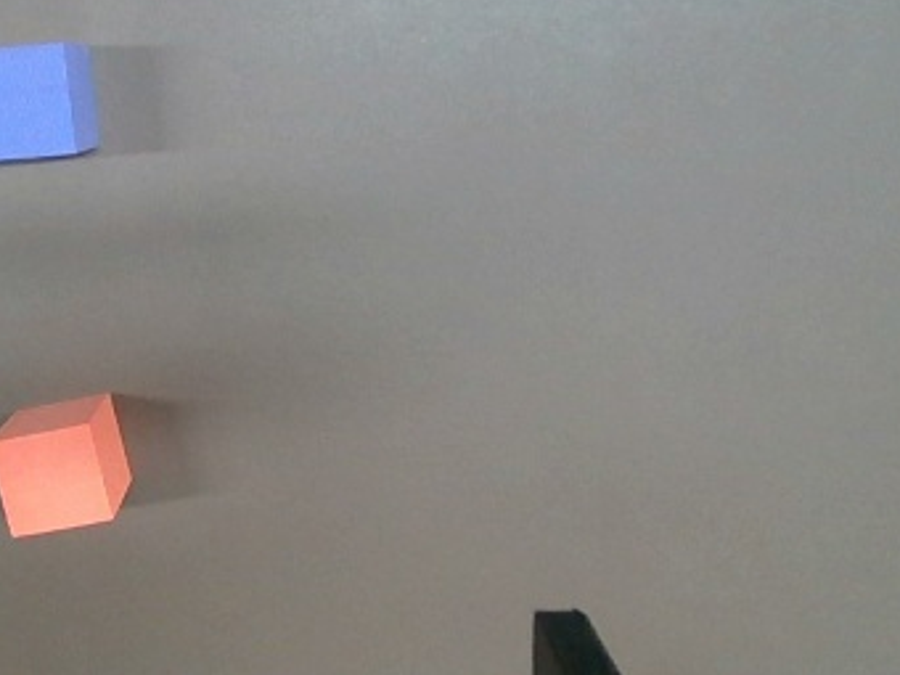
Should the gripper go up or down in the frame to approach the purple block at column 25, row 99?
up
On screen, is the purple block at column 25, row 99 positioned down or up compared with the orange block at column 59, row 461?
up
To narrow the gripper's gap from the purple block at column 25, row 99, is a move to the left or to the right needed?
left
